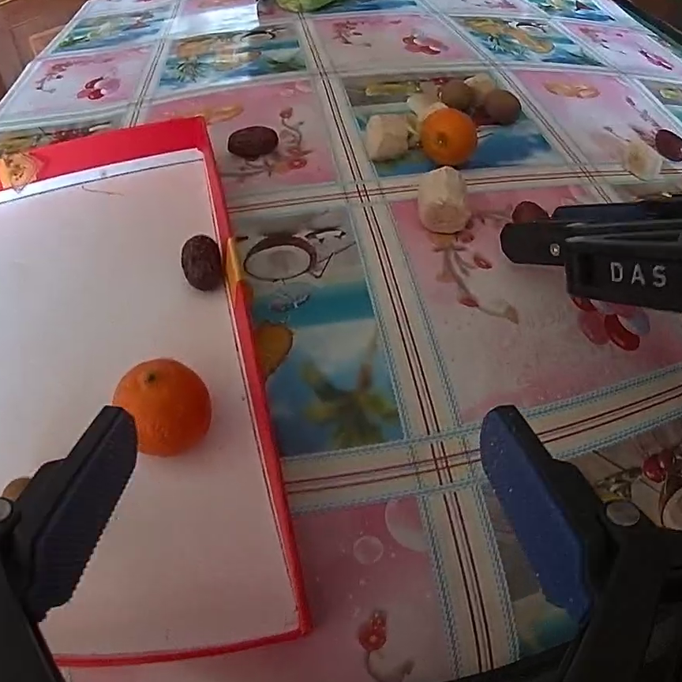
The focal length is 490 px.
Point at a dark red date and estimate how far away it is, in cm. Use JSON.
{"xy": [202, 263], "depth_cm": 20.0}
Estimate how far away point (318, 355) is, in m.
0.187
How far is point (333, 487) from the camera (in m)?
0.152
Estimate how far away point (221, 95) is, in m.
0.332
